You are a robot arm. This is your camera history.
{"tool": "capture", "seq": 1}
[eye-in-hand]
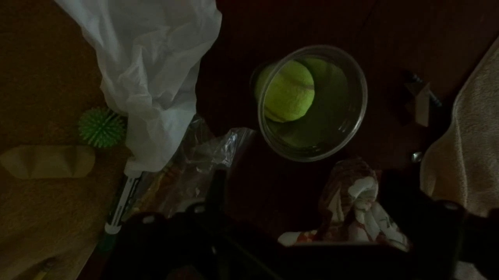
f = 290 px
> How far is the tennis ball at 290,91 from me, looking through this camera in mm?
272
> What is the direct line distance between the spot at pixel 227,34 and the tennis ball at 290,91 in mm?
93
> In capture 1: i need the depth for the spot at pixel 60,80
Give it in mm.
258
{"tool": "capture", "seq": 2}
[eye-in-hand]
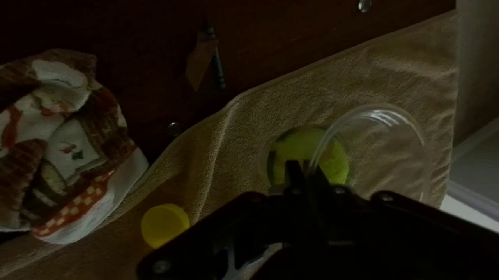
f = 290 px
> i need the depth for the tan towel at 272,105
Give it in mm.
411
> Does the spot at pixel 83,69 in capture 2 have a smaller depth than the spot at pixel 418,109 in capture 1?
Yes
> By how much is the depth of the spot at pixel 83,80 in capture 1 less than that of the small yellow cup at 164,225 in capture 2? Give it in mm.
98
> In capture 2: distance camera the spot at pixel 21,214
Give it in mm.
229
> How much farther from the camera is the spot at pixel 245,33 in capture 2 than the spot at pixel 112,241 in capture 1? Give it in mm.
50
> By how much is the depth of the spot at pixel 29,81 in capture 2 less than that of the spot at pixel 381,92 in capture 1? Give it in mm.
132
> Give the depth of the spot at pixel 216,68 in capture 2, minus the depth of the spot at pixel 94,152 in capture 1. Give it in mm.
87
